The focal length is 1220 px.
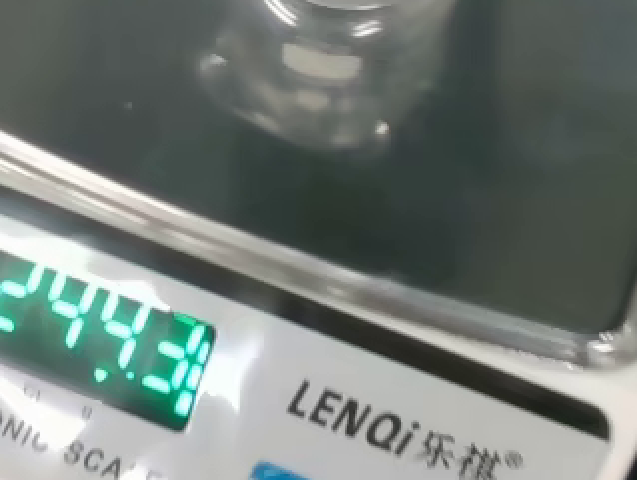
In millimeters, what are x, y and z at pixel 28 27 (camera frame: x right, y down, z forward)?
(-55, -41, 227)

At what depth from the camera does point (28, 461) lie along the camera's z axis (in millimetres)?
260

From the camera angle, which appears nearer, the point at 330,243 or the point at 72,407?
the point at 330,243

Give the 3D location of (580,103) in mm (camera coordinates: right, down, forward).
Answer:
(48, -25, 229)

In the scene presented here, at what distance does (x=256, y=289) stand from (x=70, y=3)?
6.7cm

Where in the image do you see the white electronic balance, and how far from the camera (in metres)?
[162, 467], 0.256 metres

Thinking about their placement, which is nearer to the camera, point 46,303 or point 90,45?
point 90,45

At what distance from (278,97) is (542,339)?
0.064 metres

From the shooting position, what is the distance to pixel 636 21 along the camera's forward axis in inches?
9.14

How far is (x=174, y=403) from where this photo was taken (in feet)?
0.825

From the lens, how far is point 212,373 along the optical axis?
0.248 meters

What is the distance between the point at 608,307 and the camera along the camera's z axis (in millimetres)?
220

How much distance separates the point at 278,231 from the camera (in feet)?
0.724

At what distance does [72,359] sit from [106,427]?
16mm

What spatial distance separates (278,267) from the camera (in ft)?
0.715

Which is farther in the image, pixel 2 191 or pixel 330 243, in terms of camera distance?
pixel 2 191

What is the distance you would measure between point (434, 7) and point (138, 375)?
3.74 inches

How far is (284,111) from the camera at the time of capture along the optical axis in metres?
0.227
